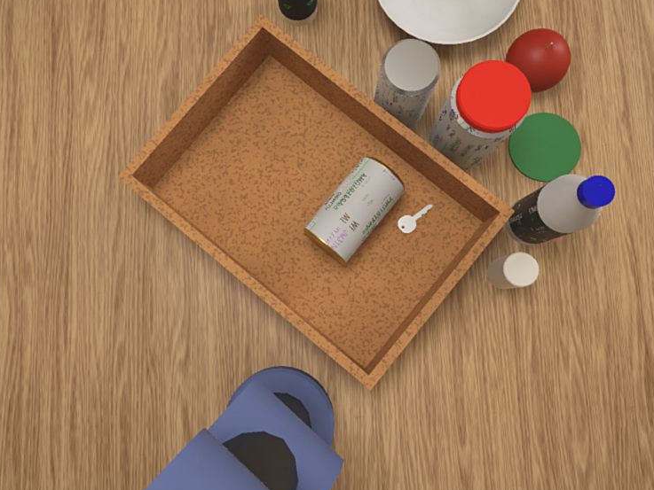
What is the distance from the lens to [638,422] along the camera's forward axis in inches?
25.92

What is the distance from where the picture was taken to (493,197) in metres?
0.62

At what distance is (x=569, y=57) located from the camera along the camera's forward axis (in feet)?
2.14

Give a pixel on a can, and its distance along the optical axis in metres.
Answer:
(407,80), 0.586 metres

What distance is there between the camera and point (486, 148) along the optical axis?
60.2 cm

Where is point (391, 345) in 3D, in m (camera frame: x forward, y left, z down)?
(0.609, -0.073, 0.113)

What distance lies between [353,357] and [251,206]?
232mm

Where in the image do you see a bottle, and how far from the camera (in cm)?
[559,208], 54.7 cm

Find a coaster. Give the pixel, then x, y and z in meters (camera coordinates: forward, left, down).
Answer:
[545,147], at (0.696, -0.281, -0.125)

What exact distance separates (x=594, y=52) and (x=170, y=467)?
714mm

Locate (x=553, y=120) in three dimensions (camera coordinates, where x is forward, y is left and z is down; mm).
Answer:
(700, -292, -161)

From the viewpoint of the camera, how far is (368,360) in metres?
0.67

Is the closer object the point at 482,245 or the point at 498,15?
the point at 482,245

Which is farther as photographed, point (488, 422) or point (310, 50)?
point (310, 50)

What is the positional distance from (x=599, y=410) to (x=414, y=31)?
527 mm

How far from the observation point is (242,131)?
0.70 m

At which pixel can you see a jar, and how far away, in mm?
(481,112), 548 mm

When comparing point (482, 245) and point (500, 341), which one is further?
point (500, 341)

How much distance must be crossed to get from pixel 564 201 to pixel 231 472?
0.41 metres

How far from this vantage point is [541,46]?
2.109 feet

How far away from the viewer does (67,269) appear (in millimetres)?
688
